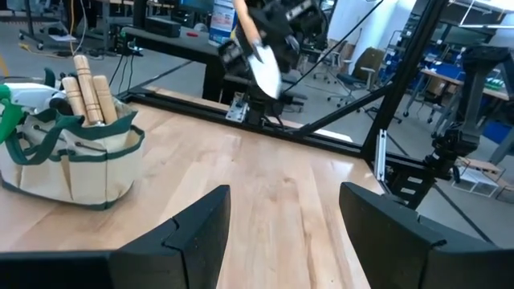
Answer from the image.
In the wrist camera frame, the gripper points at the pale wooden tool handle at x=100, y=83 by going up.
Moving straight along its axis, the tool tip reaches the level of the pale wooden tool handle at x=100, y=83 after 26 cm.
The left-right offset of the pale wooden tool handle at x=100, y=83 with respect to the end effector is 23 cm left.
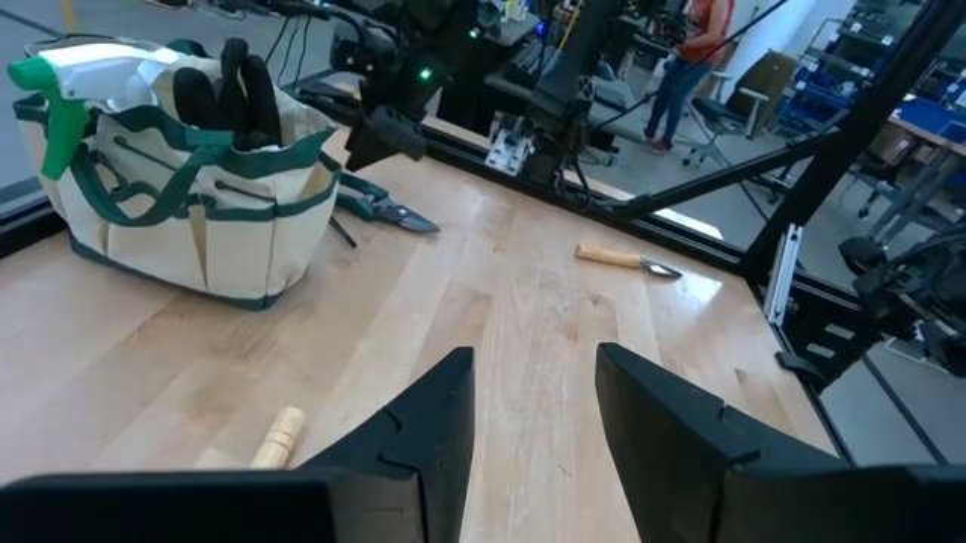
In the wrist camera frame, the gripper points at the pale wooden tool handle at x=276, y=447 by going down.
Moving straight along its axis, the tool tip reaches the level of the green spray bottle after 20 cm.
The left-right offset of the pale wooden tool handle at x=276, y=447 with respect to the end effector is 13 cm left.
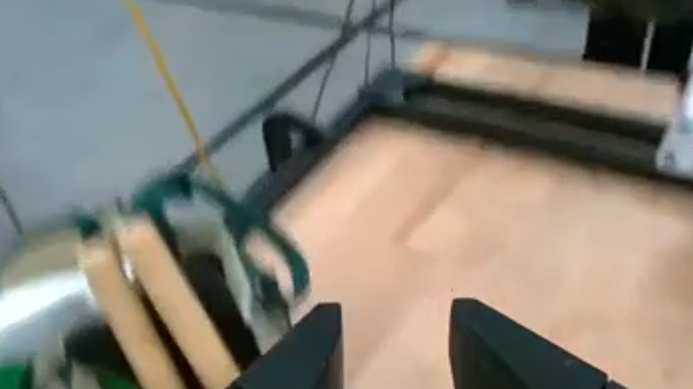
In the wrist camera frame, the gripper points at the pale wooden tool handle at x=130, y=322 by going down.
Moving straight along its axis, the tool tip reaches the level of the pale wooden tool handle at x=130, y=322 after 15 cm.
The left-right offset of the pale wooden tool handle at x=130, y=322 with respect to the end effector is 10 cm left.
